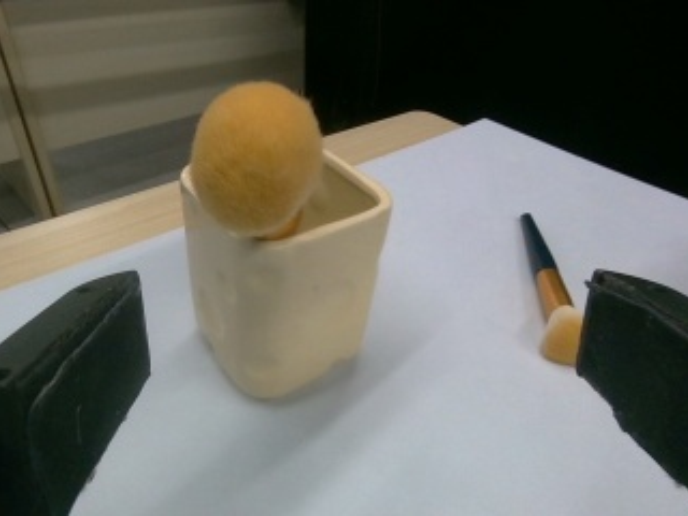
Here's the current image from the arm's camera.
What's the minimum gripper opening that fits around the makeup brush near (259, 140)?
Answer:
Around 4.0 cm
